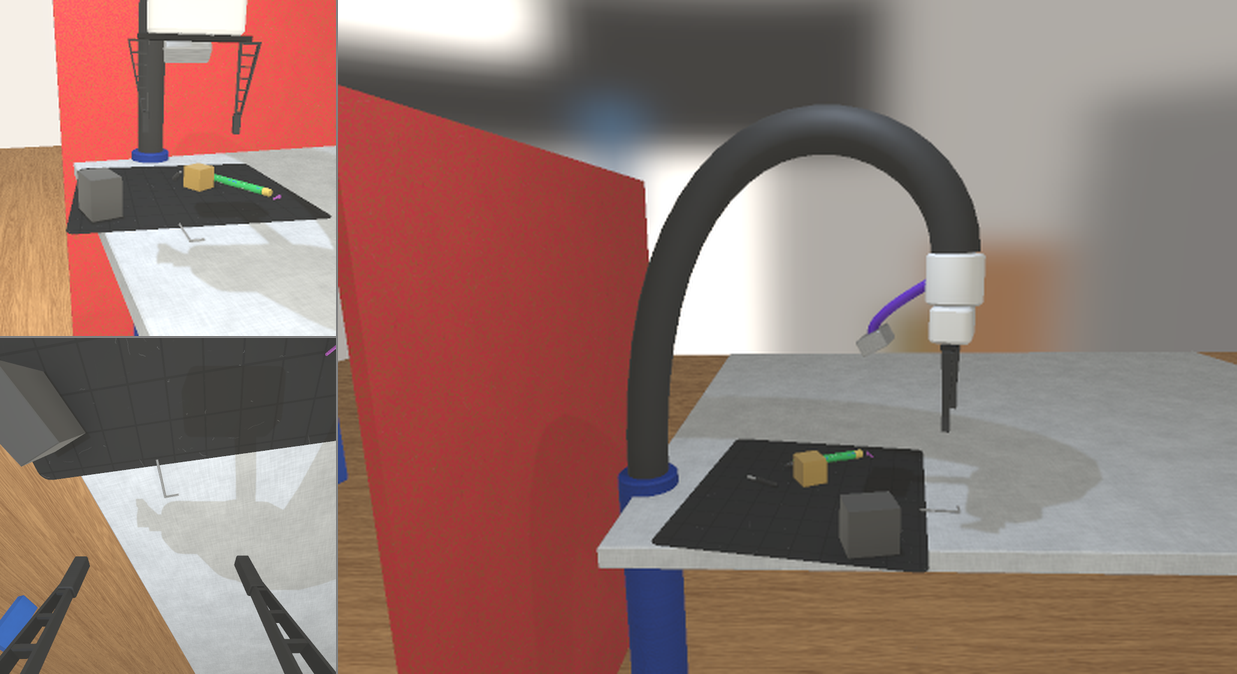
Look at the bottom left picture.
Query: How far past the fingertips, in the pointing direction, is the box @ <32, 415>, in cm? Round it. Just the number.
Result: 7
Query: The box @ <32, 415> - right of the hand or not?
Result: no
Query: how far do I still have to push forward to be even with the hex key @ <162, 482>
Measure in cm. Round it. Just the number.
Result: 13
